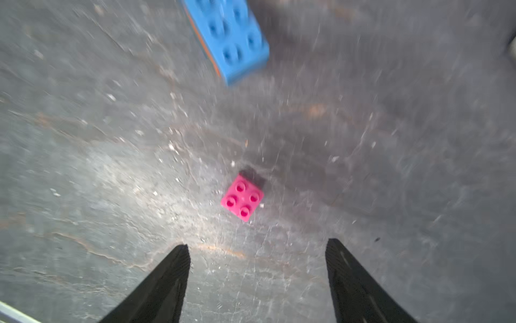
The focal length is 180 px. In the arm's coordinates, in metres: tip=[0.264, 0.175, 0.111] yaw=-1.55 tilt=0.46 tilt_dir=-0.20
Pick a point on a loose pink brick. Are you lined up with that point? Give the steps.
Loose pink brick: at (242, 198)
Going straight down, the gripper lands at: (246, 211)
Error right in the image ≈ -0.004 m
Error up in the image ≈ 0.011 m
Image right, in the arm's axes = (cos(yaw), sin(yaw)) = (cos(-1.55), sin(-1.55)) = (0.021, -1.000)
Image up, in the arm's axes = (-sin(yaw), cos(yaw)) = (1.000, 0.021)
Move = error right × image right + error up × image up = -0.004 × (0.021, -1.000) + 0.011 × (1.000, 0.021) = (0.011, 0.004) m
Target = tip + move = (0.264, 0.175) + (0.011, 0.004) = (0.275, 0.179) m
Distance to move = √(0.011² + 0.004²) = 0.012 m
Lined up (within 0.02 m)? 0.012 < 0.02, so yes
